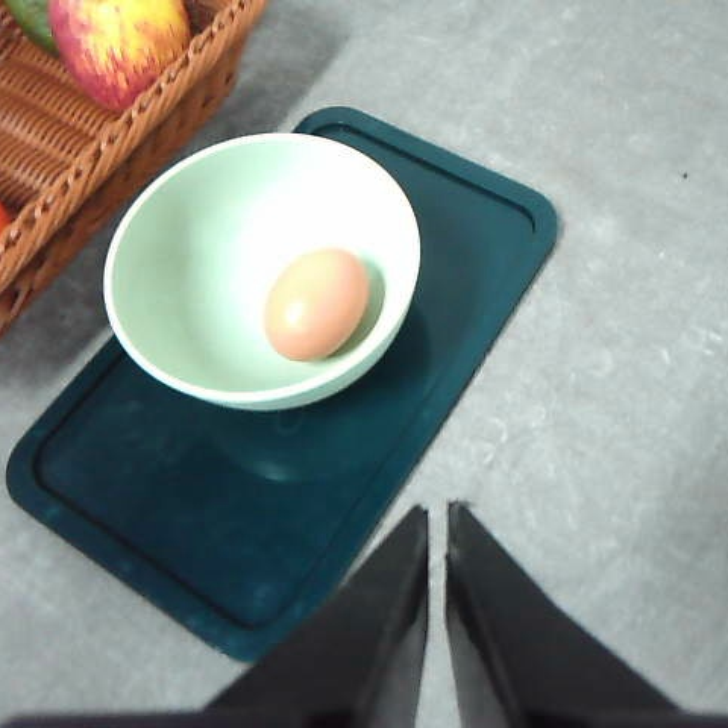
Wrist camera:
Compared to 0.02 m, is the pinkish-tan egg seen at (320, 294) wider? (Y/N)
Y.
